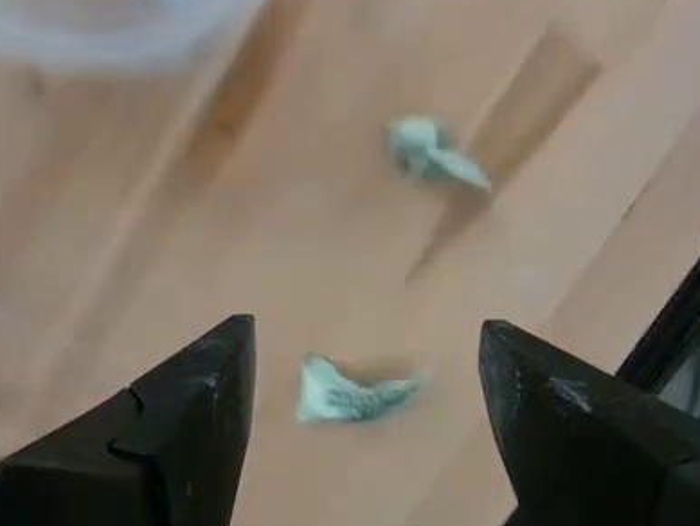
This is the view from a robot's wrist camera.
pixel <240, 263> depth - 223 millimeters
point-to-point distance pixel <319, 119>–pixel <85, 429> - 166 millimeters
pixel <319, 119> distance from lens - 214 millimeters
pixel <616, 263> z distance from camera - 273 millimeters
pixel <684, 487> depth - 58 millimeters
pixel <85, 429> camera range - 65 millimeters
